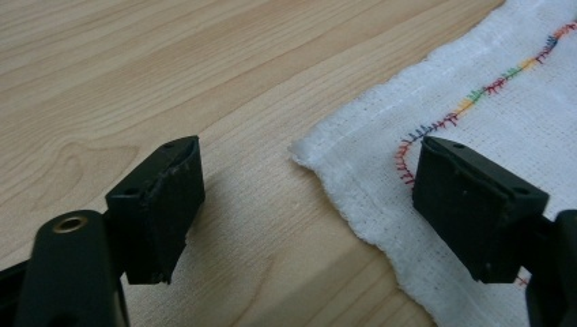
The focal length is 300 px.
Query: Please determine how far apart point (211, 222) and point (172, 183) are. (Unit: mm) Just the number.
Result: 32
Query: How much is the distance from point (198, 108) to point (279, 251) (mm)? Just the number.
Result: 64
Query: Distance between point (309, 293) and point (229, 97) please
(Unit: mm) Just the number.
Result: 79
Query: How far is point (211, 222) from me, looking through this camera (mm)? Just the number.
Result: 98
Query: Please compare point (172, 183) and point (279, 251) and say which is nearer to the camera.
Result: point (172, 183)
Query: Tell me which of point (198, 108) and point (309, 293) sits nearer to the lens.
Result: point (309, 293)
